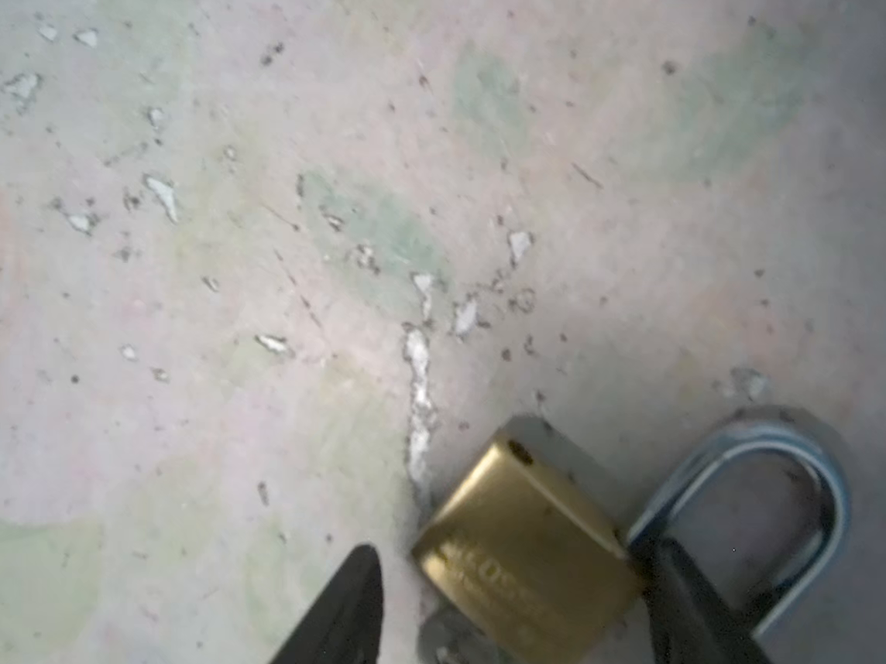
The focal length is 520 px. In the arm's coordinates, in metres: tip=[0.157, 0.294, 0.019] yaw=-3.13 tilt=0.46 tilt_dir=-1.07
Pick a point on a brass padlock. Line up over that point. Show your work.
Brass padlock: pixel (527, 558)
Where the gripper would land: (500, 571)
Offset right in the picture ≈ 0.005 m
Offset up in the picture ≈ 0.004 m
Picture right, in the arm's axes = (cos(yaw), sin(yaw)) = (cos(-3.13), sin(-3.13)) = (-1.000, -0.012)
Picture up, in the arm's axes = (-sin(yaw), cos(yaw)) = (0.012, -1.000)
Move = offset right * picture right + offset up * picture up = 0.005 * (-1.000, -0.012) + 0.004 * (0.012, -1.000) = (-0.005, -0.004) m
Target = tip + move = (0.157, 0.294) + (-0.005, -0.004) = (0.152, 0.290) m
Length of the move = sqrt((-0.005)^2 + (-0.004)^2) = 0.006 m
Lined up to begin with (within 0.02 m)? 0.006 < 0.02, so yes
